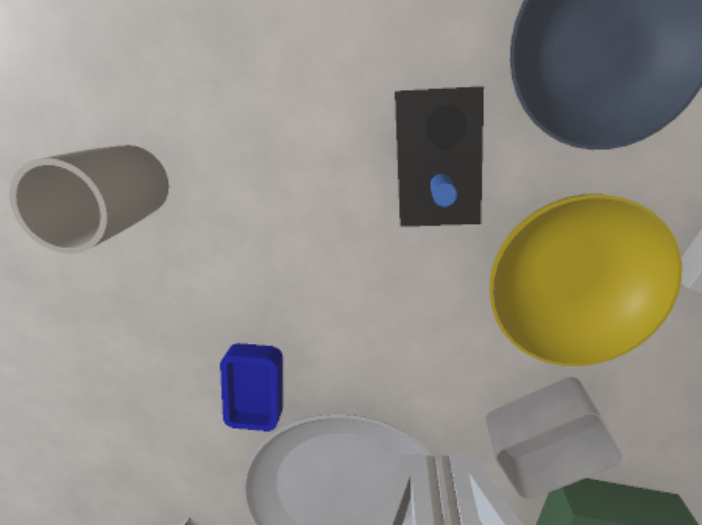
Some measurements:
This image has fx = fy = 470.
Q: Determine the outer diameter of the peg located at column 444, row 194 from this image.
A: about 1.8 centimeters
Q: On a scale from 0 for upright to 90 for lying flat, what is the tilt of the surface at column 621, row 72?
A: about 89°
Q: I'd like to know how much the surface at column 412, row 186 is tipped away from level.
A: about 0°
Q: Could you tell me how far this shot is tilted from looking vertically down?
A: about 22°
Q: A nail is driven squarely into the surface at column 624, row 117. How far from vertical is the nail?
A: about 47°
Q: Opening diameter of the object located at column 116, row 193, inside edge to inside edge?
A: about 6.1 centimeters
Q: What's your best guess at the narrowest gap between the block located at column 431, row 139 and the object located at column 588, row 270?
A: about 2.4 centimeters
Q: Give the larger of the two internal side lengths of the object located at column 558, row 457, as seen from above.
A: about 10.3 centimeters
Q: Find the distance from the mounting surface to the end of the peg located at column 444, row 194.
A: about 4.0 centimeters
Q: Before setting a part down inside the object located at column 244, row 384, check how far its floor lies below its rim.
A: about 1.8 centimeters
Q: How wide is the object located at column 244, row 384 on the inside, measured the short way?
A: about 4.3 centimeters
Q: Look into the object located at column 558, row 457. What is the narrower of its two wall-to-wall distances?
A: about 6.7 centimeters
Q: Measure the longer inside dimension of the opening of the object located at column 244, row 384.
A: about 7.5 centimeters
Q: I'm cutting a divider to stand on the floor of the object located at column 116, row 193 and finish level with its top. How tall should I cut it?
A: about 9.9 centimeters
